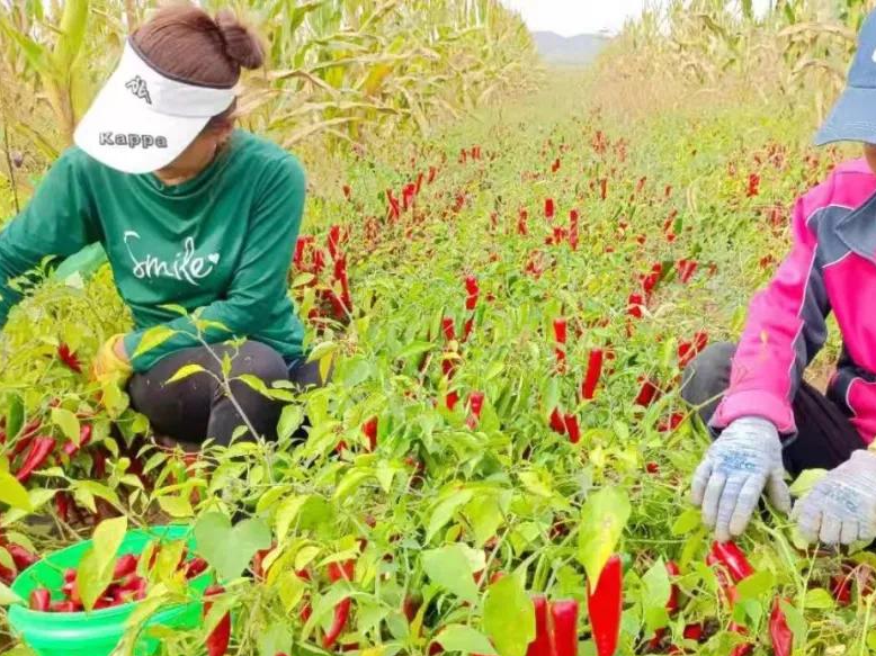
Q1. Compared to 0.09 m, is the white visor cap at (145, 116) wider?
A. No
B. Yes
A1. B

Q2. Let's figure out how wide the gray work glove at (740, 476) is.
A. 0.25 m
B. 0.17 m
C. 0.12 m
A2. C

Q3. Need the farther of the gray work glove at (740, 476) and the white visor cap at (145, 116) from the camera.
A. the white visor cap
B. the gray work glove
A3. A

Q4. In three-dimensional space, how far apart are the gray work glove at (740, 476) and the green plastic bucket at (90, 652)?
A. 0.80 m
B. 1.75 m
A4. A

